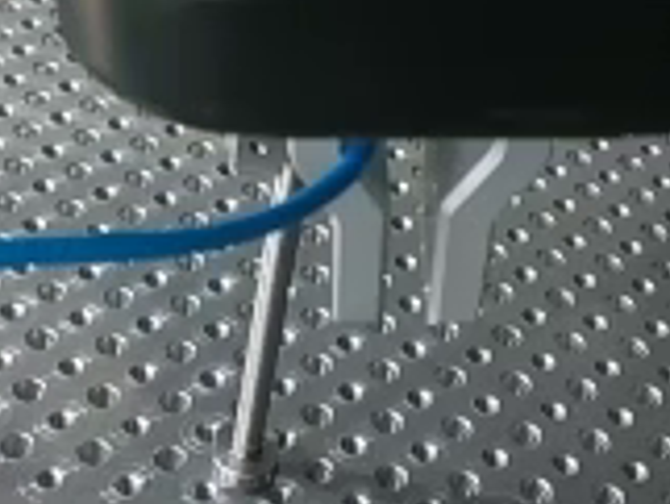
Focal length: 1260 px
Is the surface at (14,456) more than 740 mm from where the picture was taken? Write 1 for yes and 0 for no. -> 0
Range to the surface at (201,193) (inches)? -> I'd say 17 in.
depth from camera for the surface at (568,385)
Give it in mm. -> Looks like 379 mm.
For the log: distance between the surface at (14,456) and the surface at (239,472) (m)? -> Best guess: 0.06 m.
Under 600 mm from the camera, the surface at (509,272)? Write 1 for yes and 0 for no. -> 1
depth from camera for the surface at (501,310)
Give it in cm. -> Around 40 cm.
